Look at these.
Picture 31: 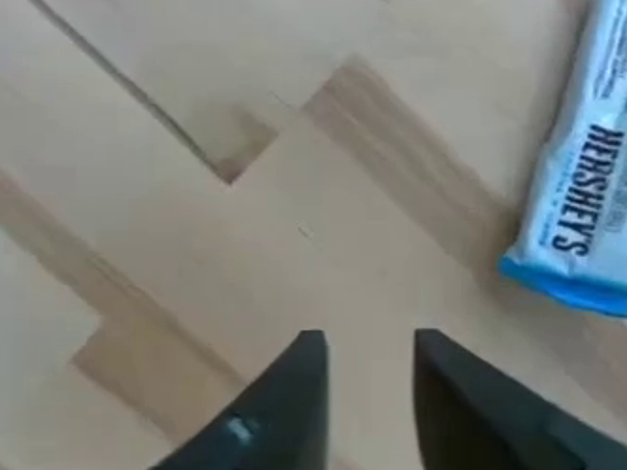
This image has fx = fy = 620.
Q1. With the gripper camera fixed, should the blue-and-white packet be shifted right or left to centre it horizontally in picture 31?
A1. Left.

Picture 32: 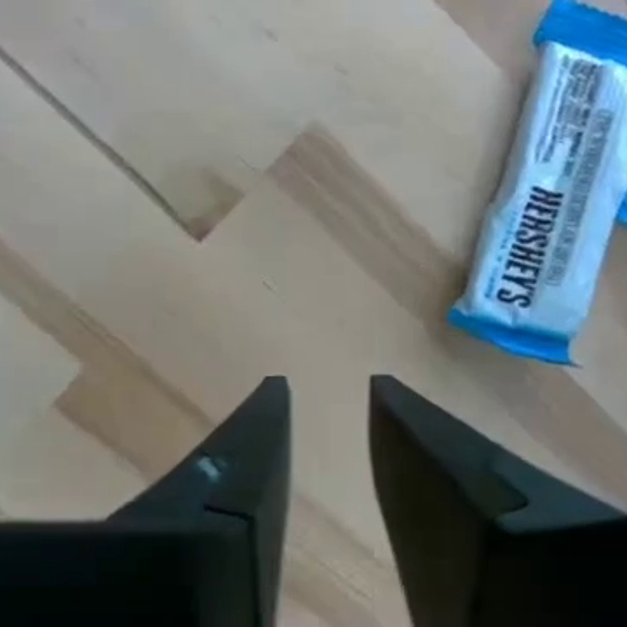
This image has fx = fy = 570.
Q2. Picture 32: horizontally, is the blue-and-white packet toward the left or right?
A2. Right.

